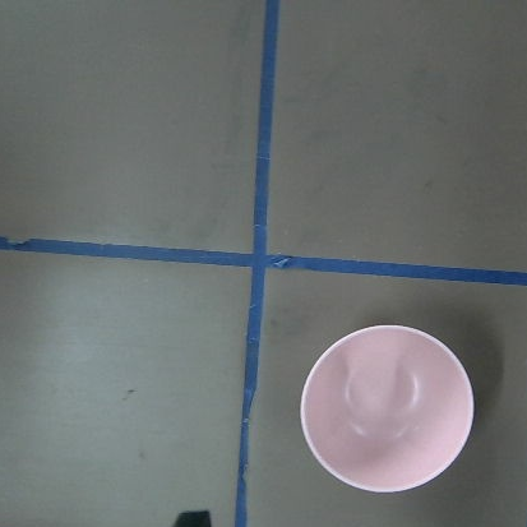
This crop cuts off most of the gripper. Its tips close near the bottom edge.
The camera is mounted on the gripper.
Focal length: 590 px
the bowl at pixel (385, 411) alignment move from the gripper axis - Right: 18 millimetres and down: 54 millimetres.
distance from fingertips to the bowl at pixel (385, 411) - 305 millimetres.
